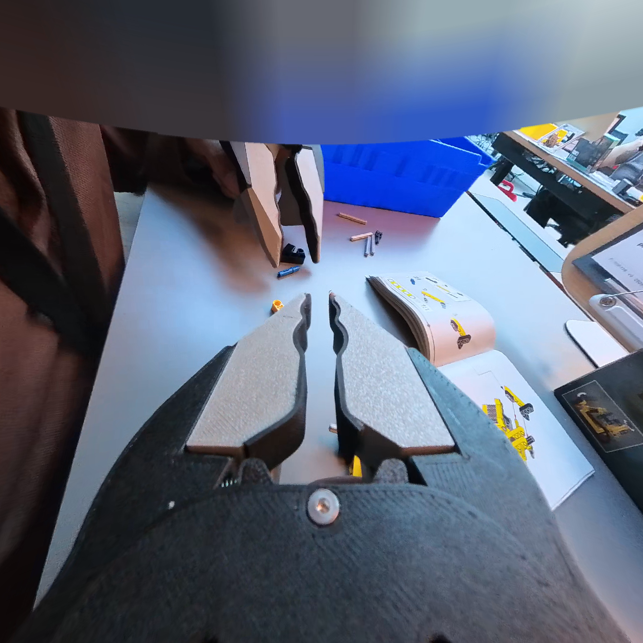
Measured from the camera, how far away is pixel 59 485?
0.437ft

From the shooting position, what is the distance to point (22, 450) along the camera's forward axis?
0.126 metres

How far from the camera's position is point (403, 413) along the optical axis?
0.237ft

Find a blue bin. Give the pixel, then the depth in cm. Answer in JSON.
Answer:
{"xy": [400, 181], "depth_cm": 37.3}

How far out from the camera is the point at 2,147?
0.120 metres

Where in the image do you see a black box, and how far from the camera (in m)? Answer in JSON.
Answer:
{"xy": [609, 417], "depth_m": 0.230}

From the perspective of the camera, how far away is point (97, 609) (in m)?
0.038

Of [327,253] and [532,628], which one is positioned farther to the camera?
[327,253]

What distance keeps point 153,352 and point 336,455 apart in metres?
0.133

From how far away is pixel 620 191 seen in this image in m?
1.333

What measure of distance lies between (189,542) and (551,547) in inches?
2.49

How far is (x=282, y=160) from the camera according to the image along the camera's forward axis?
0.256m

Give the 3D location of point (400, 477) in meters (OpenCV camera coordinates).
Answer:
(0.017, 0.033, 0.058)

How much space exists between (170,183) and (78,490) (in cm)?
28.3

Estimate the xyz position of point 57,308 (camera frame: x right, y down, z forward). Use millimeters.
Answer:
(-146, -7, 149)

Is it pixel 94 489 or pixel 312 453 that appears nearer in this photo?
pixel 94 489

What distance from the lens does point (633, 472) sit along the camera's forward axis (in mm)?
217

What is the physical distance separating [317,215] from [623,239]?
1.055ft

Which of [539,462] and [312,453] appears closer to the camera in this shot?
[312,453]

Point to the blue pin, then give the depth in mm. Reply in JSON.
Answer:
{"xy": [288, 272], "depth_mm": 252}
